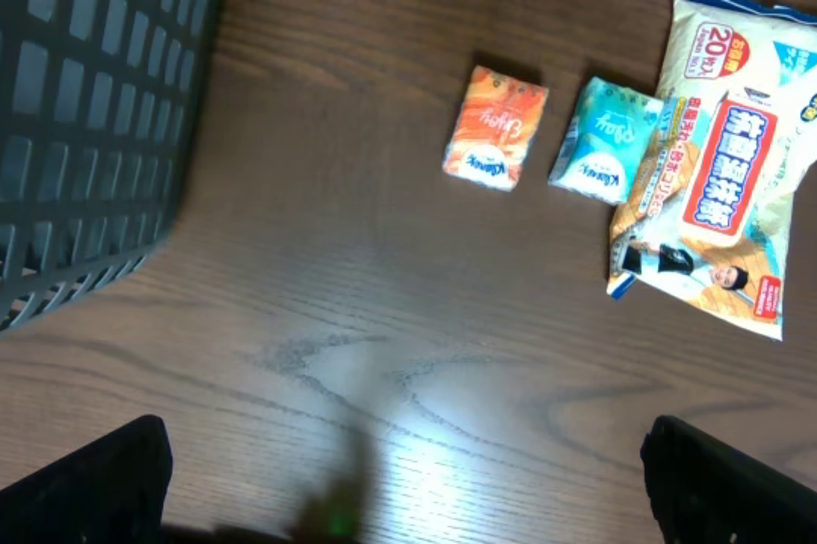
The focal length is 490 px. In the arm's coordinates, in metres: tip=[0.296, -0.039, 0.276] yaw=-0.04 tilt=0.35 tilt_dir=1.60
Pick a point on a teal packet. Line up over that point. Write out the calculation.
Teal packet: at (618, 114)
Where the gripper would land: (410, 277)
Offset right in the picture ≈ 0.137 m
Offset up in the picture ≈ 0.116 m
Picture right, in the arm's axes = (cos(yaw), sin(yaw)) = (cos(-0.04), sin(-0.04)) = (0.999, -0.040)
Picture up, in the arm's axes = (-sin(yaw), cos(yaw)) = (0.040, 0.999)
Move = offset right · picture right + offset up · picture up = 0.137 · (0.999, -0.040) + 0.116 · (0.040, 0.999) = (0.142, 0.110) m
Target = tip + move = (0.296, -0.039) + (0.142, 0.110) = (0.438, 0.071) m
Distance to move = √(0.142² + 0.110²) = 0.180 m
Lined up before moving (within 0.02 m)? 0.180 ≥ 0.02, so no
